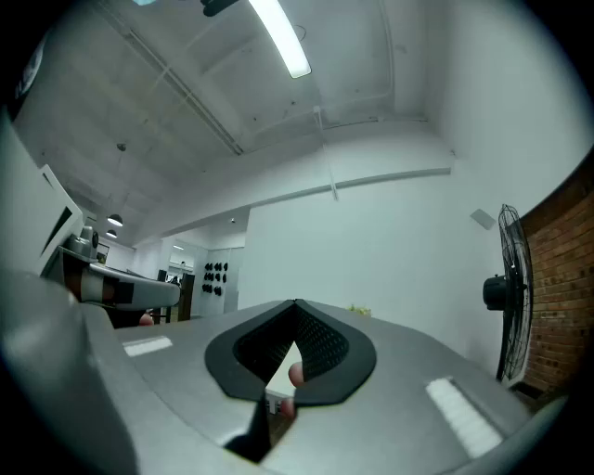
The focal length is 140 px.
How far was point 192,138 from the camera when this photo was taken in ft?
6.214

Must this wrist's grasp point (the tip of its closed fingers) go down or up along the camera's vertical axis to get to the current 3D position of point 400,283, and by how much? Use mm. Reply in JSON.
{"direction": "down", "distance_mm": 302}

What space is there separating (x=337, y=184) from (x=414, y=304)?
119.9cm

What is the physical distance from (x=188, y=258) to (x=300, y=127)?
4.903 m

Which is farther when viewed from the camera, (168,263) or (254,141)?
(168,263)

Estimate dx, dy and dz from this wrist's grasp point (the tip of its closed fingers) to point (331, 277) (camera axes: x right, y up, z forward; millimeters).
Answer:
(268, -288, 946)

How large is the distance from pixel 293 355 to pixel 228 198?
1.944m

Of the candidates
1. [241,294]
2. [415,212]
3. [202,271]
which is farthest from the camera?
[202,271]

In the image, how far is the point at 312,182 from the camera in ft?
4.548

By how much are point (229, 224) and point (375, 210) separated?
415.4 centimetres

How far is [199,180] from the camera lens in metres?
2.521

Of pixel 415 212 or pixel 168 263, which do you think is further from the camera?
pixel 168 263

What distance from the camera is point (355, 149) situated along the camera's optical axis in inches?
53.00

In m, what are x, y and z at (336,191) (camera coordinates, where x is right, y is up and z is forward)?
(0.362, 0.406, 1.279)

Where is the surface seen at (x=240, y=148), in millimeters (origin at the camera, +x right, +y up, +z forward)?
(-983, 1462, 2091)

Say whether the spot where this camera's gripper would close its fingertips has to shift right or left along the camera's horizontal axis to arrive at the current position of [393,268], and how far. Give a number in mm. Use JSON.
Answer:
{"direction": "right", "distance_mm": 712}

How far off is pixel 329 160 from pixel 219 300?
14.012 ft

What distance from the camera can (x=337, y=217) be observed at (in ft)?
3.972

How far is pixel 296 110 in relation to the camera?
156.3cm

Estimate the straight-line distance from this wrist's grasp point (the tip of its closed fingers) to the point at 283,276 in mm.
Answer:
1145

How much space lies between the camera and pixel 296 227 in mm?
1322

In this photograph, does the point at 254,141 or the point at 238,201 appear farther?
the point at 254,141

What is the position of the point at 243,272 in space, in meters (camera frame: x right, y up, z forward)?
(-0.561, -0.392, 1.362)

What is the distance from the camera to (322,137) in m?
1.527

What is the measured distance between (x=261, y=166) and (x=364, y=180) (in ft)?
4.490

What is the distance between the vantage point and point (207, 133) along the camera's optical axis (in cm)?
185.4

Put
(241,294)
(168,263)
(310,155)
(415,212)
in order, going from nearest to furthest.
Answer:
1. (415,212)
2. (241,294)
3. (310,155)
4. (168,263)
